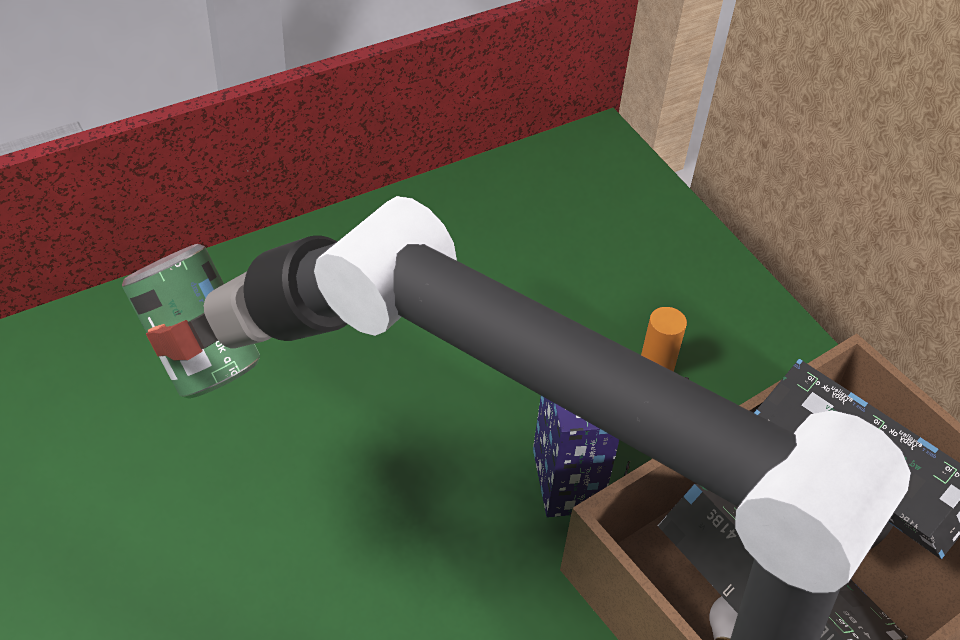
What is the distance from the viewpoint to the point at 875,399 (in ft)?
4.519

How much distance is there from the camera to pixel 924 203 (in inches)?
63.15

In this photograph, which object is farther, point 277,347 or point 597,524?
point 277,347

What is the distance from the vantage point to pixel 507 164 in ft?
5.574

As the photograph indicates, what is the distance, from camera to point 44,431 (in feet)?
4.517

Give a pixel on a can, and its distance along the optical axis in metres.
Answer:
[182, 299], 0.997 metres

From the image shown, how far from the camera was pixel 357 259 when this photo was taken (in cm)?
80.7

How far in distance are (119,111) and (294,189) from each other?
4.103 ft

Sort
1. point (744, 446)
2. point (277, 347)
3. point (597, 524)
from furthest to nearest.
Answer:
point (277, 347) → point (597, 524) → point (744, 446)

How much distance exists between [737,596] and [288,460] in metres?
0.509

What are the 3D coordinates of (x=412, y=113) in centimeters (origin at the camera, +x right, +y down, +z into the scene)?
(-8.6, -26.2, 159.0)

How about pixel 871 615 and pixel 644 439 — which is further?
pixel 871 615

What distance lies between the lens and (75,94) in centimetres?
269.9

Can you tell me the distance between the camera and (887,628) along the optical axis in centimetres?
119.9

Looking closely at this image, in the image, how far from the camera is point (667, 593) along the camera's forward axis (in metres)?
1.284

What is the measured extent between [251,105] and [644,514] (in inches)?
25.27

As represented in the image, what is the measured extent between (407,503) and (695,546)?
0.328 meters

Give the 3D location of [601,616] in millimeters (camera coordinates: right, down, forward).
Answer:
(122, 299, 1261)
